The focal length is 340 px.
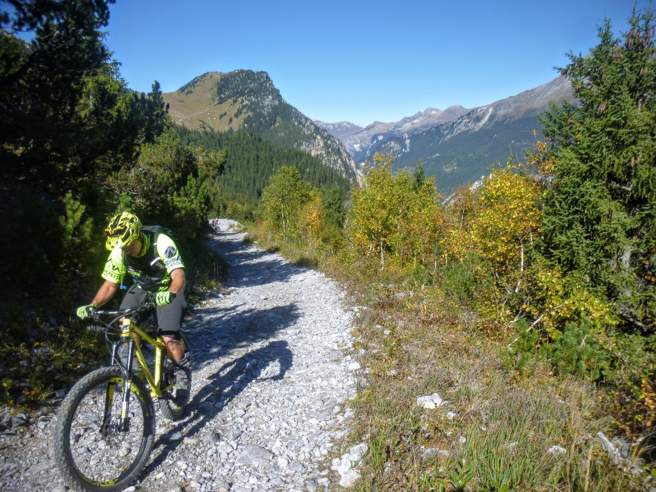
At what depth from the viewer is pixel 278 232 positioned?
36.8 meters

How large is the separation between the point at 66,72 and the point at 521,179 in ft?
40.0

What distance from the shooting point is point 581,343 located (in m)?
6.73

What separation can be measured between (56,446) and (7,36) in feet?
24.5

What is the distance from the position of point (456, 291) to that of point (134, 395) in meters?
9.45

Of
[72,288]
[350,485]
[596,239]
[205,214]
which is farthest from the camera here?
[205,214]

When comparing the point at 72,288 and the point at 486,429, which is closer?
the point at 486,429

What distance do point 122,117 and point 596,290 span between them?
12.8 metres

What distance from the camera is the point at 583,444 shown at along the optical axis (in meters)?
3.51

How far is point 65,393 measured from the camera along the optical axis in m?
4.80

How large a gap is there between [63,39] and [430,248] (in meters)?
16.4

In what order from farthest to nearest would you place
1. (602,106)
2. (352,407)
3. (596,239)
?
(602,106), (596,239), (352,407)

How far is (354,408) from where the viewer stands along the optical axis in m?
5.01

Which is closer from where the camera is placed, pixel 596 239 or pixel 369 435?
pixel 369 435

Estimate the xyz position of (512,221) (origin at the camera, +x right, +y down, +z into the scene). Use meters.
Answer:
(5.37, -0.72, 9.91)

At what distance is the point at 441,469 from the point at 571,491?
112 cm

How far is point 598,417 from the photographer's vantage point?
461 centimetres

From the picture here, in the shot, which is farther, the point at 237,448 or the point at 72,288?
the point at 72,288

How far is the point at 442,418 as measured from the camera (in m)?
4.34

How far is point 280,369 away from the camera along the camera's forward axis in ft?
21.6

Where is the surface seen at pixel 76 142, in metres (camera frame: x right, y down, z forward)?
(-5.26, -2.16, 7.11)

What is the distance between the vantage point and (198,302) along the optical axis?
1105 cm

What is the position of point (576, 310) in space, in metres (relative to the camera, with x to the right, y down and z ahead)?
(6.01, 1.56, 8.23)
